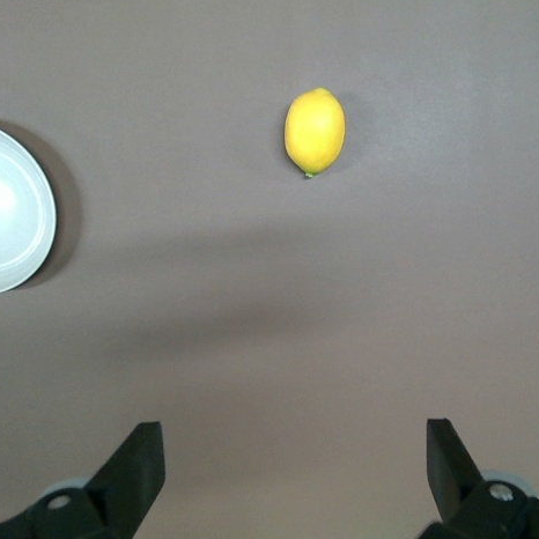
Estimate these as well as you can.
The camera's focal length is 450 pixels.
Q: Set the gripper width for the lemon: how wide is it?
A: The real-world width of the lemon is close to 62 mm.
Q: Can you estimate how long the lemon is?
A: Based on the photo, the length of the lemon is estimated at 88 mm.
